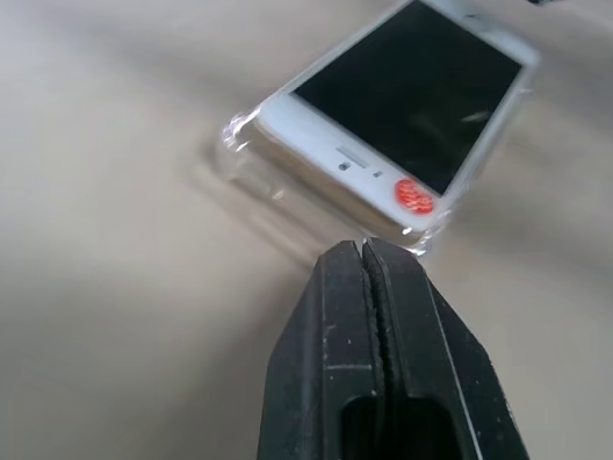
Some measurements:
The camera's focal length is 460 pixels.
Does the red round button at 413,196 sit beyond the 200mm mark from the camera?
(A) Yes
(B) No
(B) No
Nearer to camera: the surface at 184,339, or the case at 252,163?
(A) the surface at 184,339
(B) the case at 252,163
(A) the surface at 184,339
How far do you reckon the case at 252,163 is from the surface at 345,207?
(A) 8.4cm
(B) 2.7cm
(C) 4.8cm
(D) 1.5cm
(B) 2.7cm
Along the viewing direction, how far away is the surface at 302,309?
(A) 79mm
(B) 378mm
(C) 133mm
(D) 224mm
(A) 79mm
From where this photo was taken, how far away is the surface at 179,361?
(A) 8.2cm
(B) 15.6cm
(A) 8.2cm
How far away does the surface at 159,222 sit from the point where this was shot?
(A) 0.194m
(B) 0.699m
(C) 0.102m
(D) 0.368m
(C) 0.102m
